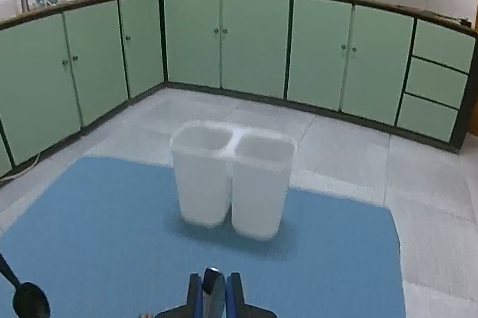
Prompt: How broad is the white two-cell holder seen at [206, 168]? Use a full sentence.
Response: Measured across, the white two-cell holder seen at [206, 168] comes to 2.8 inches.

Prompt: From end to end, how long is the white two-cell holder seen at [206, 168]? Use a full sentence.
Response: A ruler laid along the white two-cell holder seen at [206, 168] would read about 5.6 inches.

